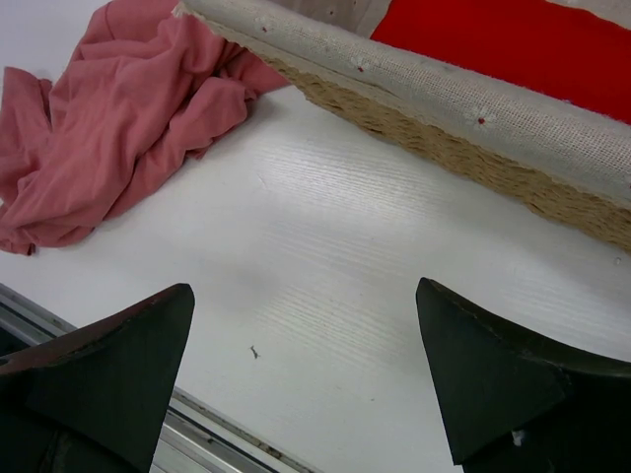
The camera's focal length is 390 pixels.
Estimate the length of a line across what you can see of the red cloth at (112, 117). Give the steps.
Real size ≈ 16.5 cm
Opposite edges: (72, 55), (157, 187)
Size in the image = sqrt((157 - 72)^2 + (187 - 55)^2) = 157 px
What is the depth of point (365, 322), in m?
0.320
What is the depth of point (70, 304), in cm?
46.6
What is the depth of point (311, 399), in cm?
33.8
